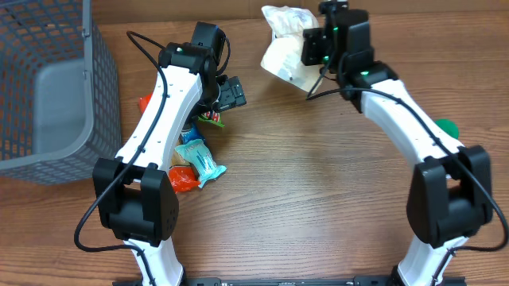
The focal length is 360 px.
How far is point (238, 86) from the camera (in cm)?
77.2
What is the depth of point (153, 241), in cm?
50.6
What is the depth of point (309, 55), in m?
0.747
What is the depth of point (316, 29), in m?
0.749
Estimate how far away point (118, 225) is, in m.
0.498
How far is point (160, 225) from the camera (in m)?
0.480
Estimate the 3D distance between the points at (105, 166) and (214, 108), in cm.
31.9
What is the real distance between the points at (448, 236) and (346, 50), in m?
0.346
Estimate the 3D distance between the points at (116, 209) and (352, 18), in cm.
48.4
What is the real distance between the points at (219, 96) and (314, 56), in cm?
21.6
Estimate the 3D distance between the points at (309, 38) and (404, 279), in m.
0.489
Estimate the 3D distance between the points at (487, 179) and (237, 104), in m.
0.467
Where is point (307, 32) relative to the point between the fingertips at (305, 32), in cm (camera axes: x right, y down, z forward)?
0.1, 0.6, -2.1
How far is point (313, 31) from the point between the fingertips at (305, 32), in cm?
8.0
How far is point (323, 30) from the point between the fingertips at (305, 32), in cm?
8.4
